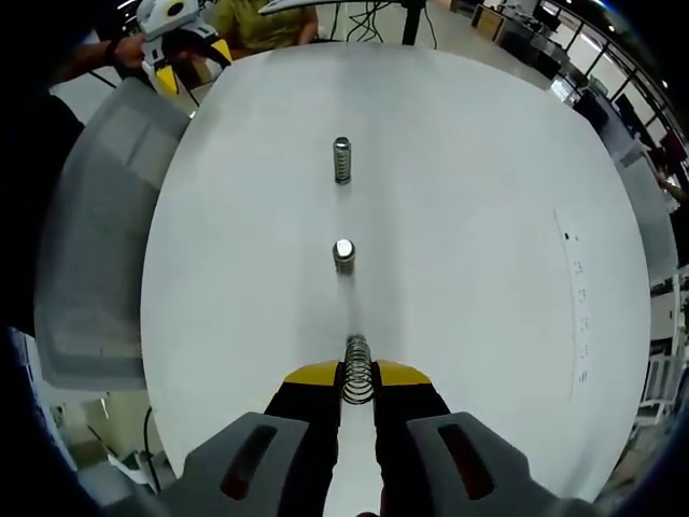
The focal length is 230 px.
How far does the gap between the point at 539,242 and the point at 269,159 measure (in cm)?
34.9

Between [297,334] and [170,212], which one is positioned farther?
[170,212]

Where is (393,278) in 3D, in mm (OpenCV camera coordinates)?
(36, 14, 205)

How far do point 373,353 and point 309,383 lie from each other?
11.3 cm

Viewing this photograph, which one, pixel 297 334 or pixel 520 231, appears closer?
pixel 297 334

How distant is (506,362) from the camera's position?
0.186 metres

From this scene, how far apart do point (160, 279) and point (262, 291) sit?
14.1cm

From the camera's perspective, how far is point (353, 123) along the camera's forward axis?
25.1 centimetres

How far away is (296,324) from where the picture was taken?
19.2 centimetres

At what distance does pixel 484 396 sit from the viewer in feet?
0.581

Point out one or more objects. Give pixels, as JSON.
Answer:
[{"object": "spring", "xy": [355, 368]}]

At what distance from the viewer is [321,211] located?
218mm

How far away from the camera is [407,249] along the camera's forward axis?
0.212m

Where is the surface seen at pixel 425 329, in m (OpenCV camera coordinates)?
(0.065, 0.060, 0.194)

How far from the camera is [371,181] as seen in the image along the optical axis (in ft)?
0.750

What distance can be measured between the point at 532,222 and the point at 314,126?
30.6 centimetres

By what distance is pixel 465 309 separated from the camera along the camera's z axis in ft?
0.653
